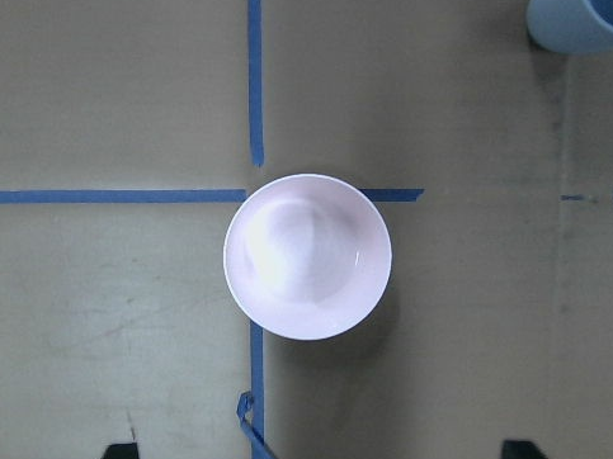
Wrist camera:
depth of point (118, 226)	45.0 centimetres
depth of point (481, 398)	48.1 centimetres
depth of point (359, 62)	44.5 centimetres
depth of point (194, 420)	47.2 centimetres
